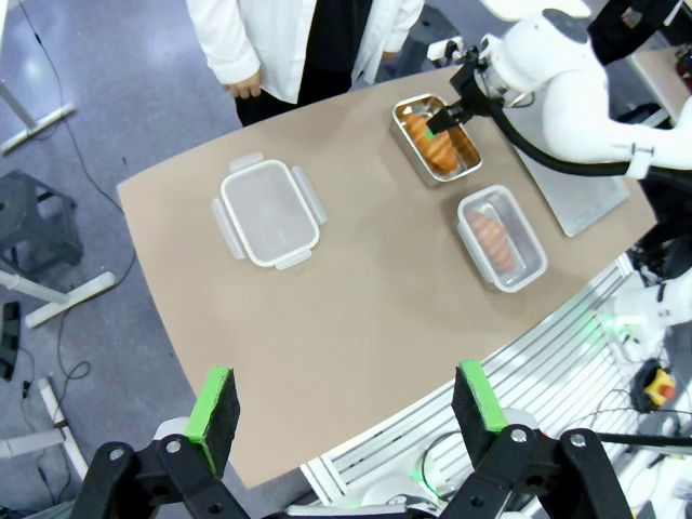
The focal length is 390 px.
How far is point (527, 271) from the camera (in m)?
0.706
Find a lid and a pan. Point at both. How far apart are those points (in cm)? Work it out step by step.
Lid: pixel (270, 212), depth ≈ 68.1 cm
Pan: pixel (466, 148), depth ≈ 74.8 cm
Difference across the image ≈ 40.4 cm
Depth difference = 74.8 − 68.1 = 6.7 cm
Distance = √(difference across the image² + depth difference²) = √(40.4² + 6.7²) = 41.0 cm
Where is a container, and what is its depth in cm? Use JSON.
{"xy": [502, 237], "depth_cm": 72.1}
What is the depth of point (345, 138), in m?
0.746
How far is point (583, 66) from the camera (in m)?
0.406
